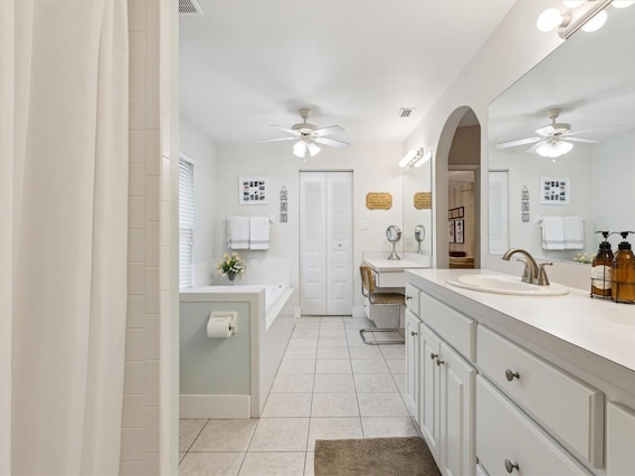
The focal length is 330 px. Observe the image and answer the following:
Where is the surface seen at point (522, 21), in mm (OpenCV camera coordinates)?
(1091, -1148, 1705)

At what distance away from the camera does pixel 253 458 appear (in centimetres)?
167

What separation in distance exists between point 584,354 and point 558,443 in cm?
24

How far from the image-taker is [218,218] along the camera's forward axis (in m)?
4.58

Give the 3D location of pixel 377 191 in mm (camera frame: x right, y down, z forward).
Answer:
(834, -642, 4511)

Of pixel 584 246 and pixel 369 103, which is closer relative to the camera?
pixel 584 246

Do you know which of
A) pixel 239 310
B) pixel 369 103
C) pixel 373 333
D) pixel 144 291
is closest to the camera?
pixel 144 291

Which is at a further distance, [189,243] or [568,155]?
[189,243]

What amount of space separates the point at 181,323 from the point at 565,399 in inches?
76.8

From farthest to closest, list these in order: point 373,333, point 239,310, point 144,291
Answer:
point 373,333 > point 239,310 > point 144,291

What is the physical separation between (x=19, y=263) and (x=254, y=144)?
166 inches

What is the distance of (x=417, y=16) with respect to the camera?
189 cm

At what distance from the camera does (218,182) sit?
4.58m

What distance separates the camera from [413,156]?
3.80 meters

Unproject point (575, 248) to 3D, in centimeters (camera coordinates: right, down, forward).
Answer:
(114, 5, 141)

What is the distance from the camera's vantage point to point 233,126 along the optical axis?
386 cm

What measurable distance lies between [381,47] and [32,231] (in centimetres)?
228

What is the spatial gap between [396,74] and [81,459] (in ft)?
9.23

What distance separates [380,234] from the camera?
4502mm

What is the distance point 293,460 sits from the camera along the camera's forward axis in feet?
5.38

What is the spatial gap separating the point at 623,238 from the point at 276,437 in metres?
1.87

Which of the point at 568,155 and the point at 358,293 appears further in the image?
the point at 358,293

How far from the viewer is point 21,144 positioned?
546 millimetres
